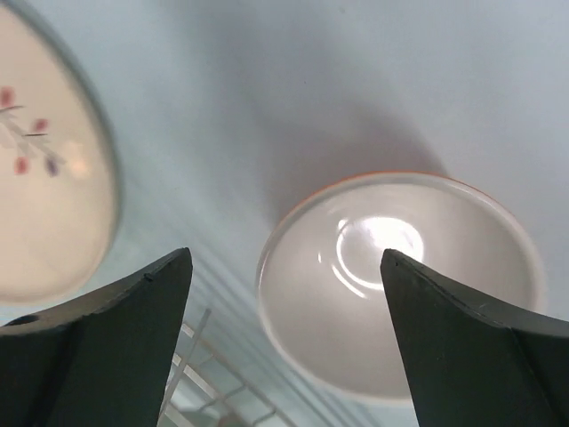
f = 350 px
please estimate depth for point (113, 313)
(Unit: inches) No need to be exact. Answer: 3 in
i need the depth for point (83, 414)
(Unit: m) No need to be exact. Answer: 0.08 m
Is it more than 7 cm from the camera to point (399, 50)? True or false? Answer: true
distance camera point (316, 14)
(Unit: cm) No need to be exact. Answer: 16 cm
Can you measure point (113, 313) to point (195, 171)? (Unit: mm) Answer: 124 mm
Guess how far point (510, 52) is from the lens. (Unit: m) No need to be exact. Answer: 0.15 m
